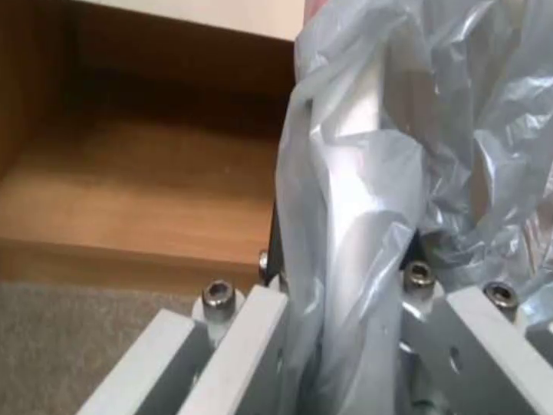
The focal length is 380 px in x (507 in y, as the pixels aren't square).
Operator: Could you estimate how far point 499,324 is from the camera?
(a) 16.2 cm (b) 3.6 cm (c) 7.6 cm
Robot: c
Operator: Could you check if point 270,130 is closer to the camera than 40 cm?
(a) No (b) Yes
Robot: a
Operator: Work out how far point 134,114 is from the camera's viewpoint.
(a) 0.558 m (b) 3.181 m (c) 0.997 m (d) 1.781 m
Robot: a
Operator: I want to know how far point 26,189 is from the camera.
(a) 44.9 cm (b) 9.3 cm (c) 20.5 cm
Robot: a
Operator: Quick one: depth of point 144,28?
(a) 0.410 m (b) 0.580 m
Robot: b
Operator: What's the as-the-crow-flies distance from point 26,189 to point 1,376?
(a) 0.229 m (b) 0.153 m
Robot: b
